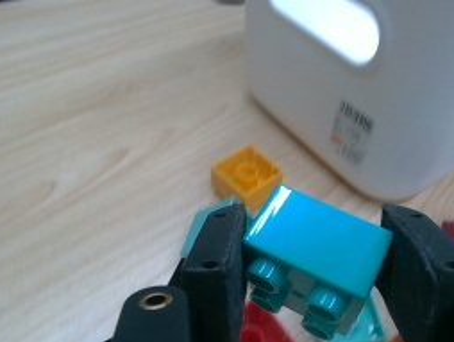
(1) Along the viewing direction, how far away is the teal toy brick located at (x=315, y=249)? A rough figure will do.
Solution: 4 inches
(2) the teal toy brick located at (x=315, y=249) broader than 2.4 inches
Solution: no
